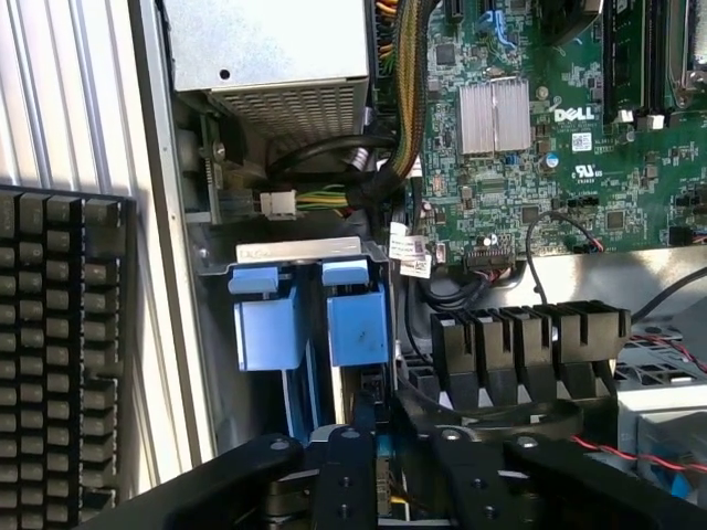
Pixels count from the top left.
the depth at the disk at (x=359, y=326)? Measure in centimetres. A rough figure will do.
16cm
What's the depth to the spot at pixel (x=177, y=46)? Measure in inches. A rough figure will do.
5in
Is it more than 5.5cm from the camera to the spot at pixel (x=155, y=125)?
yes
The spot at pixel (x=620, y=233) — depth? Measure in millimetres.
295mm
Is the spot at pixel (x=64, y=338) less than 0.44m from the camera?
yes
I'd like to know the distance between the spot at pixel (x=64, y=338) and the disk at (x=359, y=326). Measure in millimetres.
234mm
